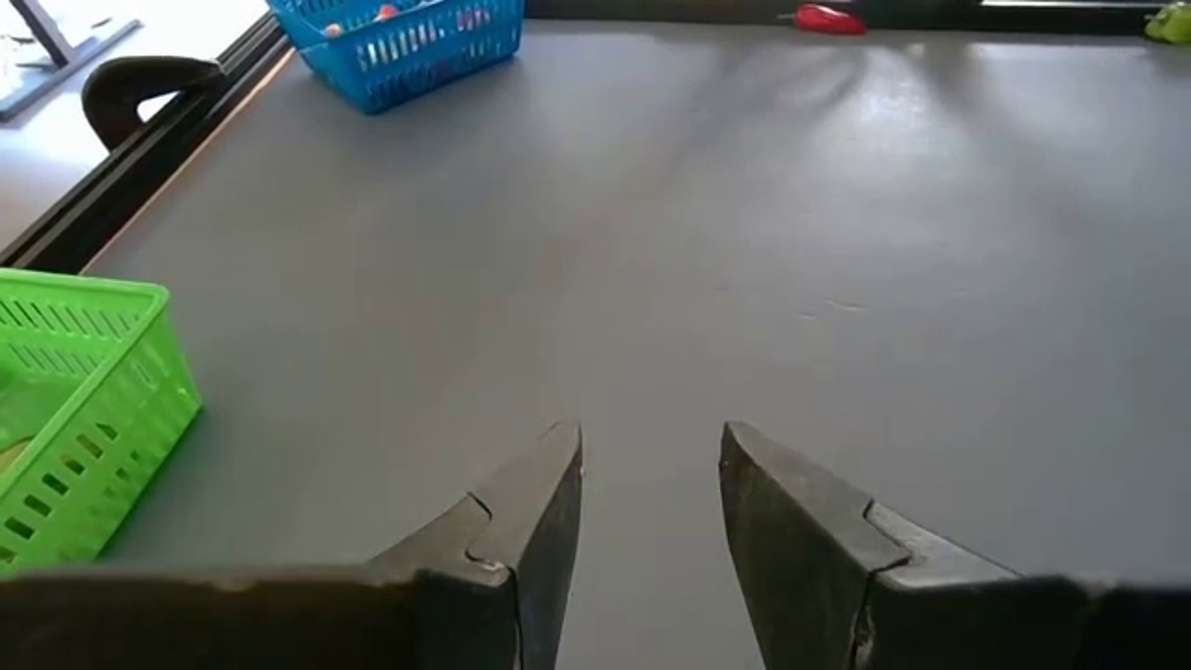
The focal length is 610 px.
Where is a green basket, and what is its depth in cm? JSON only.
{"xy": [101, 401], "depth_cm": 19.1}
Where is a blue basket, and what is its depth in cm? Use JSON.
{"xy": [395, 56], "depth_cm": 37.4}
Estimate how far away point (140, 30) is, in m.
2.52
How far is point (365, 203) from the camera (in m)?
0.33
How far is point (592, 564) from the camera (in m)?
0.20
